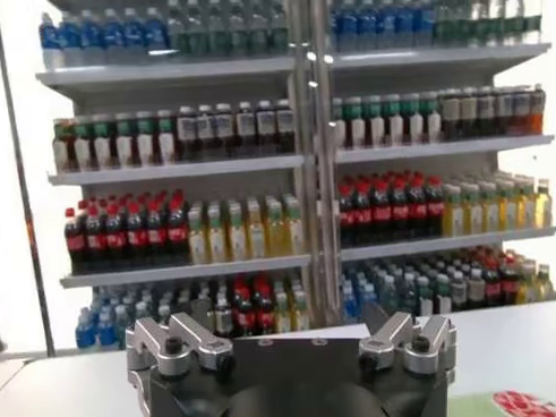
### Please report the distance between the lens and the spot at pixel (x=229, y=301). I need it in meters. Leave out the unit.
1.41

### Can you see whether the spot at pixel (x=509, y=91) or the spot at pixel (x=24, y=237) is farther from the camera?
spot at pixel (x=24, y=237)

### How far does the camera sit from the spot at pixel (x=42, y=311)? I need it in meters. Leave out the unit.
1.19

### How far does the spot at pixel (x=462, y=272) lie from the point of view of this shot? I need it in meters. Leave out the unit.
1.52

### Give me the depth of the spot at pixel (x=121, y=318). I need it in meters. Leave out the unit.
1.30

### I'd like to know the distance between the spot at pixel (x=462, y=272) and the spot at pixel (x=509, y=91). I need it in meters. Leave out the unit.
0.72

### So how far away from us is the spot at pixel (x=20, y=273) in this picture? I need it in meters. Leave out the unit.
1.84

